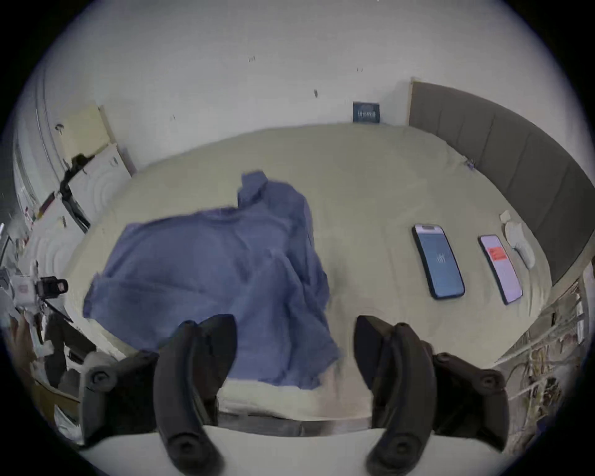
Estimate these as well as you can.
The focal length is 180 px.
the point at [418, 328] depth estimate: 19 cm
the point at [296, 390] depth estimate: 16 cm
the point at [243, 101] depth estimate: 83 cm
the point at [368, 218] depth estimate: 32 cm
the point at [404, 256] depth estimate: 26 cm
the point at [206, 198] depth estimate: 44 cm
